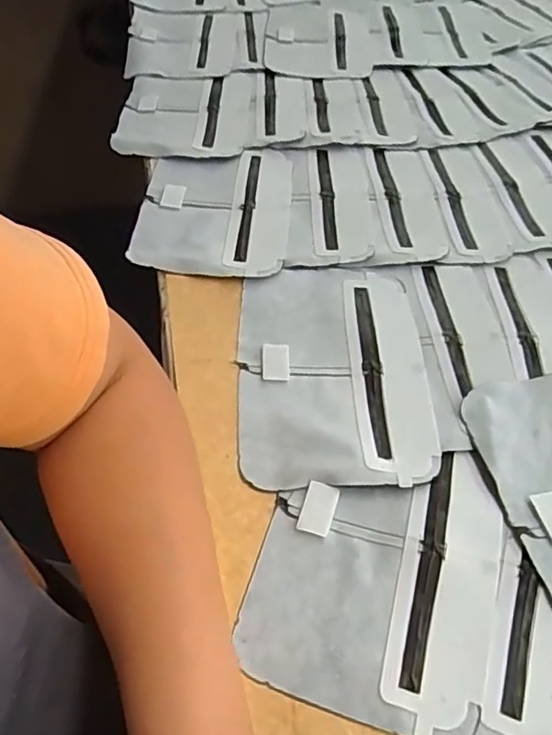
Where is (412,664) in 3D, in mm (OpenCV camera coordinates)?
(70, 152, 298)

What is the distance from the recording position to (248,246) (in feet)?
1.58

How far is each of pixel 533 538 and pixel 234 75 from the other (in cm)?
56.4

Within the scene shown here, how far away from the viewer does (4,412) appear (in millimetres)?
251

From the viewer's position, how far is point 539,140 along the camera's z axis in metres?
0.60

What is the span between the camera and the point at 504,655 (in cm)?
30.3

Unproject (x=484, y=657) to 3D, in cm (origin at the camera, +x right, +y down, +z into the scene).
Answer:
(10.8, 15.1, 30.2)

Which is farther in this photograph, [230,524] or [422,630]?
[230,524]

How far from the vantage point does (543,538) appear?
33.6 cm

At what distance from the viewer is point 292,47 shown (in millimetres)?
703

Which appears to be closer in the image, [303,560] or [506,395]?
[303,560]

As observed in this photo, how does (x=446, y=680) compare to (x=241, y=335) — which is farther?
(x=241, y=335)

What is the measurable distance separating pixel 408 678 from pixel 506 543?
96mm

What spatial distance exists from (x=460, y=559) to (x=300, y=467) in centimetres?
10.6

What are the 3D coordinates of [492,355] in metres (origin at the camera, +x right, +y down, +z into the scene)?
(0.158, -0.009, 0.421)

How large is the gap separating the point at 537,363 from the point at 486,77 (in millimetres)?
429

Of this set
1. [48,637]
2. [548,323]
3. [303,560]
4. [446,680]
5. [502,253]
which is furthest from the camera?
[502,253]

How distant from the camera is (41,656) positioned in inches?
10.30

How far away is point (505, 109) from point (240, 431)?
507 mm

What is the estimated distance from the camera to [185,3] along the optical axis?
2.483 ft

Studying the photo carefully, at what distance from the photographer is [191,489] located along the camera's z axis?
0.29 m

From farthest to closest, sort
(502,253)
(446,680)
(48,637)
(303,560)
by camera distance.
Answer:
(502,253) → (303,560) → (446,680) → (48,637)

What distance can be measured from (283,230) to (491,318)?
183 millimetres
